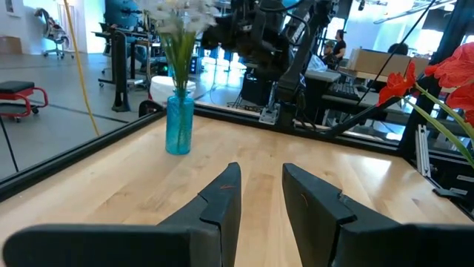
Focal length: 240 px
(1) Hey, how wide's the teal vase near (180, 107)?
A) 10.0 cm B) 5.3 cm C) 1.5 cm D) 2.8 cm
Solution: B)
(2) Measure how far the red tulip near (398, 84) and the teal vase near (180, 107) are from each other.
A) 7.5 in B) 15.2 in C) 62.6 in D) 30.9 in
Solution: B)
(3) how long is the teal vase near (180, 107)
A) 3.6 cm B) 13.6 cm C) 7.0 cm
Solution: B)
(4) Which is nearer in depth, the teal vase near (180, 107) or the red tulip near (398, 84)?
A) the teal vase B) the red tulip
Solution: B)
